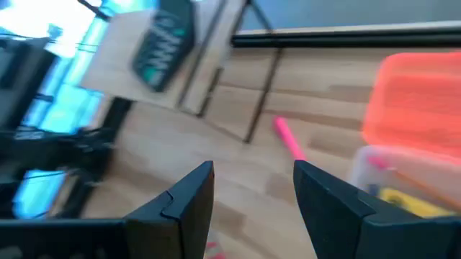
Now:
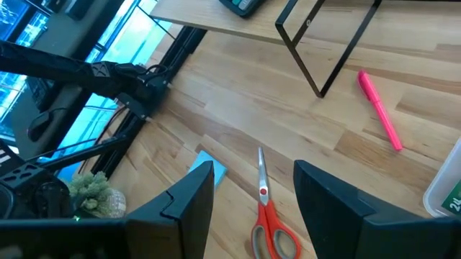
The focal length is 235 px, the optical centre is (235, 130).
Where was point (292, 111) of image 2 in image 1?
[225, 160]
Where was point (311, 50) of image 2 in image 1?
[233, 98]
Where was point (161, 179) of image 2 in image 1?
hidden
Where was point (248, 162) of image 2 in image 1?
hidden
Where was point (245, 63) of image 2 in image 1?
[180, 116]
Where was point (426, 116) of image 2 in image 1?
[329, 151]
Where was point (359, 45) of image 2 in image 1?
[271, 91]
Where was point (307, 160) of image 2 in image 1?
[244, 206]
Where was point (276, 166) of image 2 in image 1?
[219, 216]
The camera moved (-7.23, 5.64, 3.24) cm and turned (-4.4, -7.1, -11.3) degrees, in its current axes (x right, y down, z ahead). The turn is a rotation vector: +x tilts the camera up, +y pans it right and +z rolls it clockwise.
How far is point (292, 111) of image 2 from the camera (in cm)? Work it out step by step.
Match in image 1: (225, 160)
Lens distortion: small
Without the rotation = (225, 160) rotated by (4.4, 7.1, 11.3) degrees = (250, 142)
Disparity in x = 250 − 292 = -42 px
Pixels from centre = 250 − 235 = 15 px
Depth = (focal length × move right − pixels from centre × move ahead) / disparity = (235 × (-7.23) − 15 × 3.24) / (-42) = (-1699.05 − 48.6) / (-42) = -1747.65 / (-42) = 41.6 cm
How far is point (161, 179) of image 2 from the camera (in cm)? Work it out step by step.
Match in image 1: hidden, so can't triangulate
Depth by eye ≈ 52.7 cm
